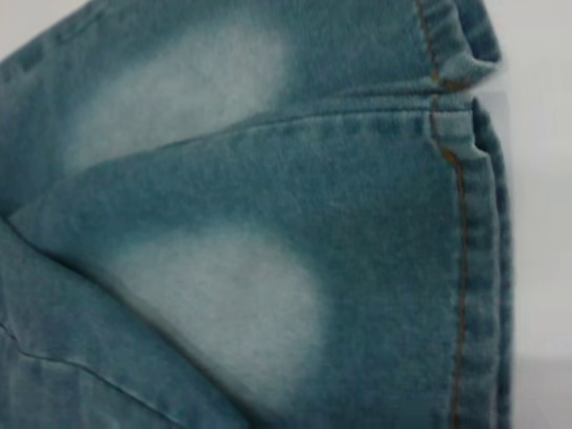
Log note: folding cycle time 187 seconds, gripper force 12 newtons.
How far does the camera sit from the stitched hem near 465,224? (Unit: inches) No need to be exact.
Answer: 9in
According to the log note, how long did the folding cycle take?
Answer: 187 seconds
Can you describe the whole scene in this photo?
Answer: A blue denim garment with pale, worn-looking patches fills most of the view. Its hems, sewn with orange-brown thread, are on the right, next to a plain white background. The picture is slightly blurry.
Which object has the greater depth, the spot at pixel 213,109 or the spot at pixel 422,41?
Answer: The spot at pixel 213,109
Find the depth of the spot at pixel 270,365. (Unit: inches) No need to be exact.
Answer: 10in
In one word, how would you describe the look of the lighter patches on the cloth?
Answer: Faded
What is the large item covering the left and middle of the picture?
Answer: It is a piece of denim clothing, such as shorts or jeans.
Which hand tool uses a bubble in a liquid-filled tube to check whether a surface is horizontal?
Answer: A spirit level
What's the distance from my viewpoint to the spot at pixel 409,54? (Unit: inches) No need to be exact.
Answer: 10in
